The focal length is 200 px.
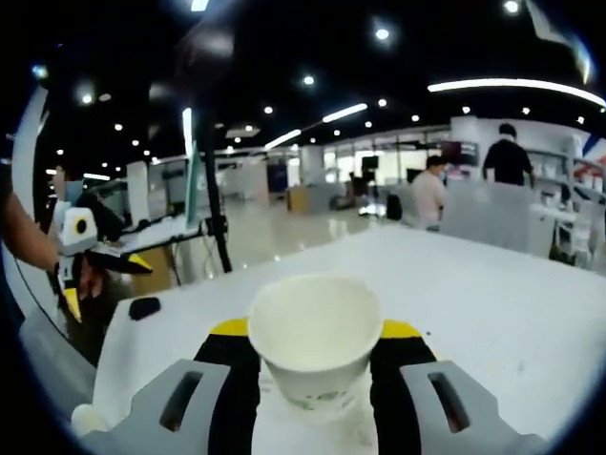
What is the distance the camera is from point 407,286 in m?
0.421

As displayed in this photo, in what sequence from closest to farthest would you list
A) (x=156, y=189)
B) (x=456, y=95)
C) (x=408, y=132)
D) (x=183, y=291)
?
1. (x=183, y=291)
2. (x=456, y=95)
3. (x=408, y=132)
4. (x=156, y=189)

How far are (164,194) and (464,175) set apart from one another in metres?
7.648

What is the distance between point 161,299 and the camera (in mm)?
426

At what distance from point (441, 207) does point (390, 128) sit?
4389 mm

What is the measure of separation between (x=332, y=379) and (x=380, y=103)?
432.7 centimetres

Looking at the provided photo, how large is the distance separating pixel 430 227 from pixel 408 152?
14.268ft

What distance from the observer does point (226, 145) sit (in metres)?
5.614

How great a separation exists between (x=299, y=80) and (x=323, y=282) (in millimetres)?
3723

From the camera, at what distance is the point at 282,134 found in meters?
5.479

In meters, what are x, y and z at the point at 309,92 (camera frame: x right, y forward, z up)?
(0.094, 3.255, 2.599)

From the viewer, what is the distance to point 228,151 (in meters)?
5.632

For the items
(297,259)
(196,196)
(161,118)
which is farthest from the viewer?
(161,118)

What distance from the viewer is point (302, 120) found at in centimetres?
480.1

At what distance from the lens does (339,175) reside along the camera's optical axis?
558.3 cm

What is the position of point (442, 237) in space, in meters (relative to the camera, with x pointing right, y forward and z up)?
(0.600, 0.725, -0.040)

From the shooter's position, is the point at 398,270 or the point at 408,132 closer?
the point at 398,270

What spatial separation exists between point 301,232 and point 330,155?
9.009ft

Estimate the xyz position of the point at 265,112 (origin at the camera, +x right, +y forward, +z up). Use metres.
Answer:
(-0.885, 4.073, 2.656)

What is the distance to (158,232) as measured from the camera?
555 millimetres

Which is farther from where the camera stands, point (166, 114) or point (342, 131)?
point (342, 131)

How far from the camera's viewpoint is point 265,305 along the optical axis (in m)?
0.097

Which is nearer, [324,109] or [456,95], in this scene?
[456,95]
